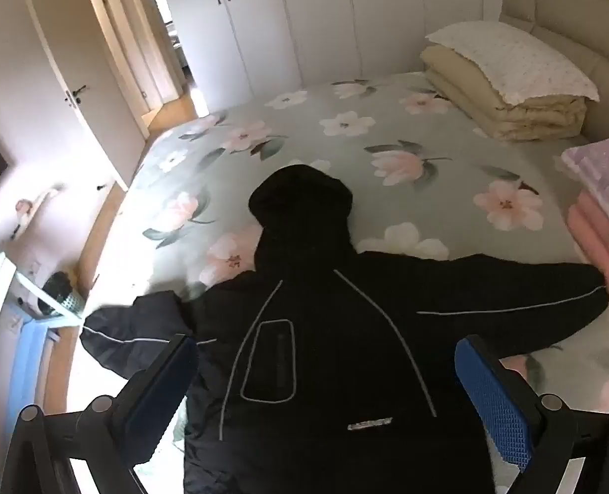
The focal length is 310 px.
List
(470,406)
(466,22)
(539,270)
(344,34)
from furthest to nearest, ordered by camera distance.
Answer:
1. (344,34)
2. (466,22)
3. (539,270)
4. (470,406)

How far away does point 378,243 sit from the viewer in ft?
2.291

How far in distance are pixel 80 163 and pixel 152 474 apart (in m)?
2.338

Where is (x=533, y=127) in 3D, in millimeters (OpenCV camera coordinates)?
(818, -438, 805)

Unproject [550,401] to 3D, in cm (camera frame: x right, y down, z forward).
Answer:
(7.1, 4.6, 5.9)

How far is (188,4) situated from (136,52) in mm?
2307

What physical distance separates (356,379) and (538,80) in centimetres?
101.7

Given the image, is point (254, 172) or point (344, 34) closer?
point (254, 172)

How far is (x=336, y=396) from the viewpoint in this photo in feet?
1.595

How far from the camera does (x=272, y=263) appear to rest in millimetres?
677

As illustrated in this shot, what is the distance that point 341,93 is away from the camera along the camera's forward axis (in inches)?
49.55

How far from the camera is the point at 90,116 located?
5.736 feet

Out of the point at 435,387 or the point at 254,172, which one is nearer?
the point at 435,387

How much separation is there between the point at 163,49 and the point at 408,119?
12.572 ft

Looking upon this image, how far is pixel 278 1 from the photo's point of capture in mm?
1466

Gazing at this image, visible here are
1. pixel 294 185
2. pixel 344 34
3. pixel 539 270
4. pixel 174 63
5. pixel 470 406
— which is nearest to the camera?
pixel 470 406

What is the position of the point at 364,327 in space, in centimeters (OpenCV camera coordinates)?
(11.3, 15.3, 55.5)

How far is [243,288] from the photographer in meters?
0.660

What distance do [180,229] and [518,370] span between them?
0.936 m

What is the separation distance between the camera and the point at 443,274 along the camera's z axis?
0.589m

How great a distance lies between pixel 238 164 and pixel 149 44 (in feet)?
11.386

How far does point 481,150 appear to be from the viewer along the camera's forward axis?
845mm
